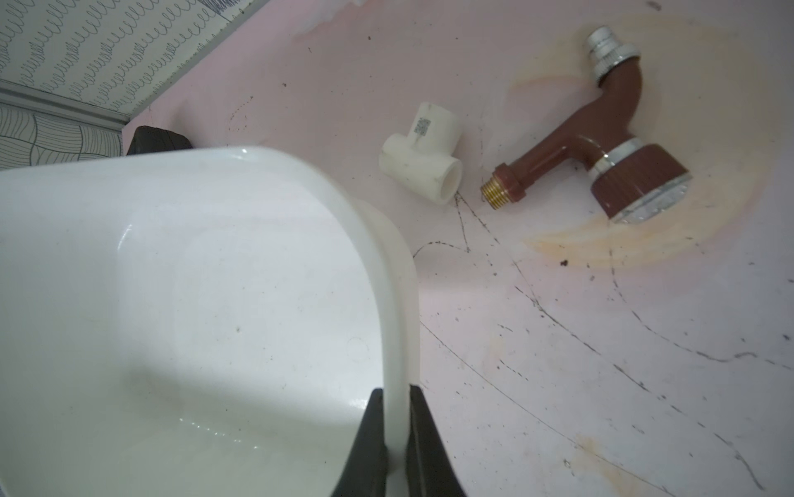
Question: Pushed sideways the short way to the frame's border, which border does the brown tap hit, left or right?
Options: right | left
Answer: right

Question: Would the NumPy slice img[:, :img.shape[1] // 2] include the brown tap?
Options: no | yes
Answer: no

